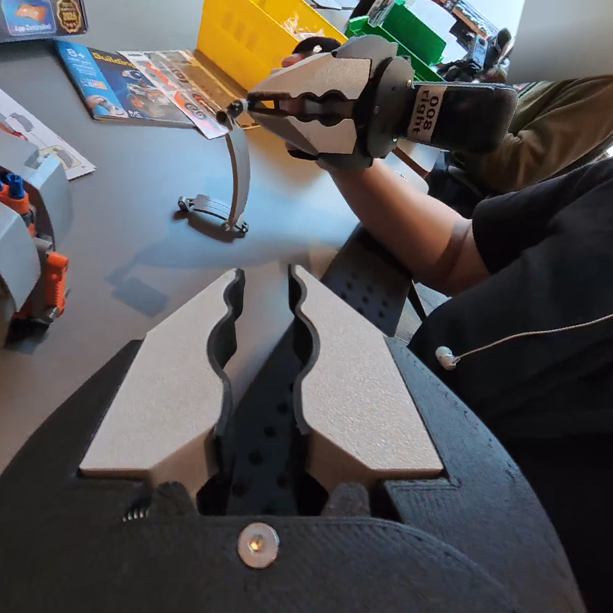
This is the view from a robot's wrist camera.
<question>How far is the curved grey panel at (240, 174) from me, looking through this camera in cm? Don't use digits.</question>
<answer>twenty centimetres</answer>
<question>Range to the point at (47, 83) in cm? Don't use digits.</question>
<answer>thirty-two centimetres</answer>
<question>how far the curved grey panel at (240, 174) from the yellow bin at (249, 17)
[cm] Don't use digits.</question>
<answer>forty-three centimetres</answer>
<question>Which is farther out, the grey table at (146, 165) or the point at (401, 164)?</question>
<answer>the point at (401, 164)</answer>
